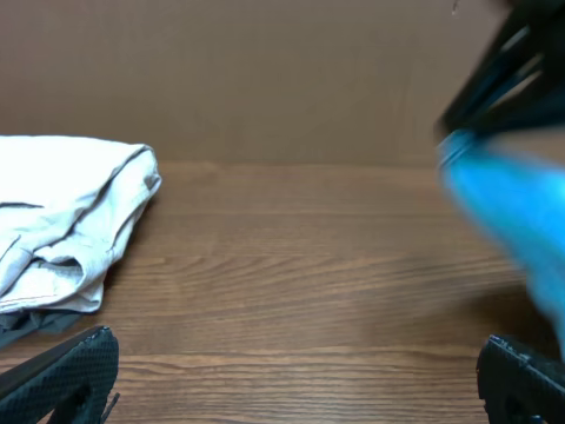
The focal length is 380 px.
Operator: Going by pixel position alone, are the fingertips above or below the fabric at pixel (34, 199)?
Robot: below
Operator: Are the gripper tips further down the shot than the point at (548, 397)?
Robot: no
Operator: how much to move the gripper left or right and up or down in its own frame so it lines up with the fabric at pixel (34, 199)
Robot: 24.7 cm to the left and 7.1 cm down
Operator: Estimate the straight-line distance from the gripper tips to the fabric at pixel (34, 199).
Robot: 35.8 cm
